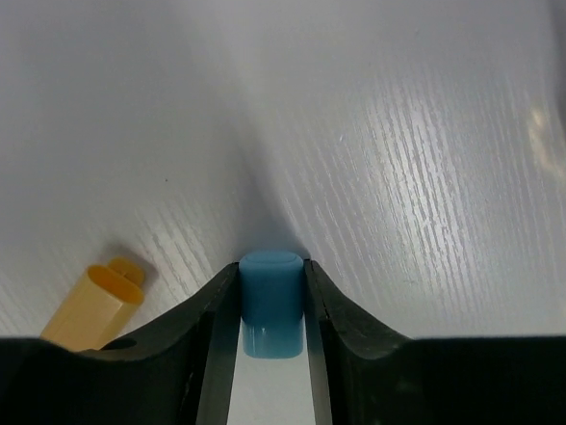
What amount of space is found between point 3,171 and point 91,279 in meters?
0.052

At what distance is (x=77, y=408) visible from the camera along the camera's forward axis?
38 mm

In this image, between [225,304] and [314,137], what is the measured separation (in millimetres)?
66

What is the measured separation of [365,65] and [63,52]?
10.2cm

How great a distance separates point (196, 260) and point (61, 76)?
80 mm

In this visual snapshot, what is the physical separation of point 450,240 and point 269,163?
0.078 m

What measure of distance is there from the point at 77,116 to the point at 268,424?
15.4cm

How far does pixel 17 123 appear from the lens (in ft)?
0.439

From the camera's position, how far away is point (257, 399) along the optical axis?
17.1cm

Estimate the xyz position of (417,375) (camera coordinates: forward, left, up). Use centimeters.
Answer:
(3.2, -1.1, -1.4)

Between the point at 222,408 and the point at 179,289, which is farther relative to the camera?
the point at 179,289

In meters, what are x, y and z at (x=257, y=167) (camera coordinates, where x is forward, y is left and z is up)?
(0.140, 0.009, 0.016)

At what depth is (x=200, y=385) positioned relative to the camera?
2.89 inches

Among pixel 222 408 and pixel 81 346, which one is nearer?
pixel 222 408

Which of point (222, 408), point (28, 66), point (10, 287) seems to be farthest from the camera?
point (10, 287)

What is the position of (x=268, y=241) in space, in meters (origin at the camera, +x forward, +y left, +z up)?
(0.148, 0.006, -0.011)

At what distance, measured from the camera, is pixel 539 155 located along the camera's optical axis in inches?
5.53

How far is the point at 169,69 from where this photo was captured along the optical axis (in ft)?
0.425

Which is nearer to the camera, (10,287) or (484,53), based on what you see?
(484,53)

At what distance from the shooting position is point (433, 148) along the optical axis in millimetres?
139

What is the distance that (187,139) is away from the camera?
0.448 feet

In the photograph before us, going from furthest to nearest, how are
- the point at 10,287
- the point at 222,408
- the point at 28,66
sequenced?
the point at 10,287 > the point at 28,66 > the point at 222,408

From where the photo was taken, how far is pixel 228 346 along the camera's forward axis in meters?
0.110
